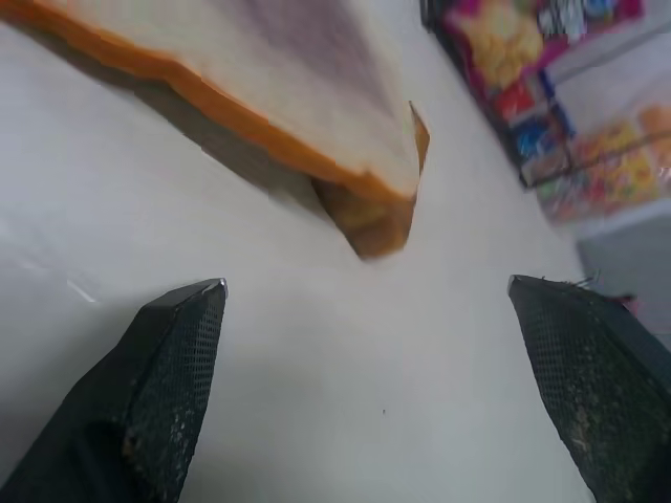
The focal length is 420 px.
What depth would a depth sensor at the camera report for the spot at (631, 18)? The distance from the camera to the spot at (631, 18) is 17.0 inches.
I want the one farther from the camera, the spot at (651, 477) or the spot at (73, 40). Depth comparison of the spot at (651, 477) and the spot at (73, 40): the farther is the spot at (73, 40).
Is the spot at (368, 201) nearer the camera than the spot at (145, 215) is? No.
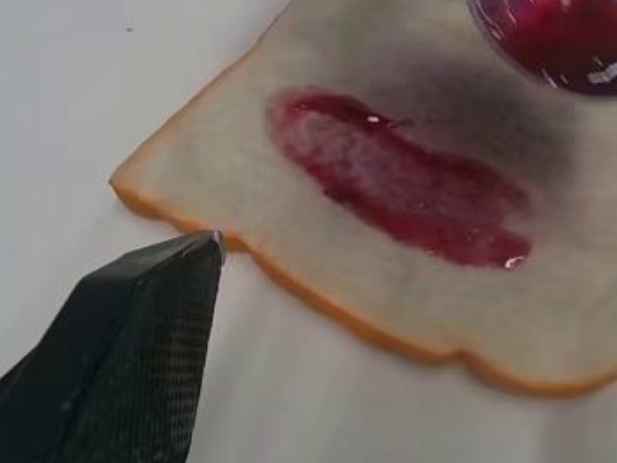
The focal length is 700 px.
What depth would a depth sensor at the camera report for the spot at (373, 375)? The distance from the camera to the spot at (373, 375) is 6.0 inches.
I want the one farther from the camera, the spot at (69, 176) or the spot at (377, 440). Depth comparison of the spot at (69, 176) and the spot at (377, 440): the farther is the spot at (69, 176).
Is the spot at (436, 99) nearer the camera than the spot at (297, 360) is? No.
